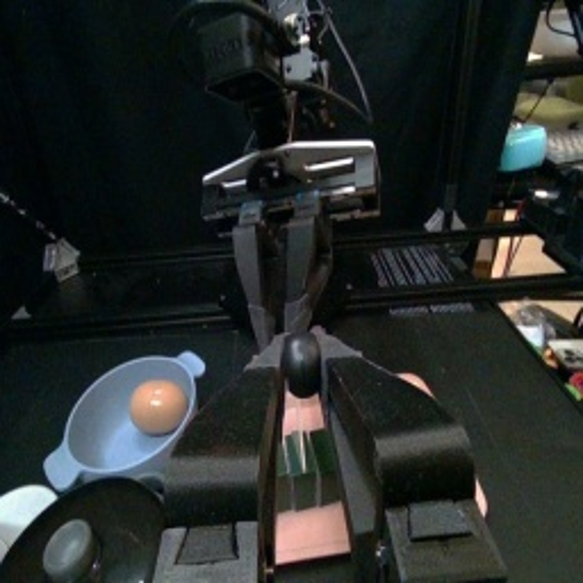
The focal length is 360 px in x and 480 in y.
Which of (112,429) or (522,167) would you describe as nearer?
(112,429)

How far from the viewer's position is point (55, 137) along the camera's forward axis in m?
0.598

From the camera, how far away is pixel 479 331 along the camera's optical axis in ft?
1.549

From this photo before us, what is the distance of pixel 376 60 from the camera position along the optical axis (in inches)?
23.36

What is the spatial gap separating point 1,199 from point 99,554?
1.591ft

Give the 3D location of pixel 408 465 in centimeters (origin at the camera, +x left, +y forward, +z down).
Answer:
(-2.3, 7.1, 2.6)

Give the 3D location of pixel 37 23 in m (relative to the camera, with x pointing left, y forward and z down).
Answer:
(0.382, 0.531, -0.305)

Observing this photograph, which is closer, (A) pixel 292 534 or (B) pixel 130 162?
(A) pixel 292 534

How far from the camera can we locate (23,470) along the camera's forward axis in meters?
0.353

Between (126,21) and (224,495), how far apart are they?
24.90 inches

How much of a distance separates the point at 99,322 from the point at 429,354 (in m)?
0.455

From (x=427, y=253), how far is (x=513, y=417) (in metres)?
0.298

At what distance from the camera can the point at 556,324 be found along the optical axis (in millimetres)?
726

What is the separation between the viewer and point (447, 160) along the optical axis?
61.1 centimetres

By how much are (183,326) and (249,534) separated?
1.524 ft

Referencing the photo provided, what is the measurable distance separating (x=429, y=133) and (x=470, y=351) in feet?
1.079

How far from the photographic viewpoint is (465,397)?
0.392m

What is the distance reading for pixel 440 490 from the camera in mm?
71

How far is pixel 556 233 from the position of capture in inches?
22.75

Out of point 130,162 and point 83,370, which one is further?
point 130,162

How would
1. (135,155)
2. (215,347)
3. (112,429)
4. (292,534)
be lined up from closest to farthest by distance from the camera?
(292,534) < (112,429) < (215,347) < (135,155)

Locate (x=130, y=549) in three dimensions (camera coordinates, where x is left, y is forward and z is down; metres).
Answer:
(0.104, 0.227, 0.123)

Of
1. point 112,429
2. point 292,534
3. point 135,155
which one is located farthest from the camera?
point 135,155
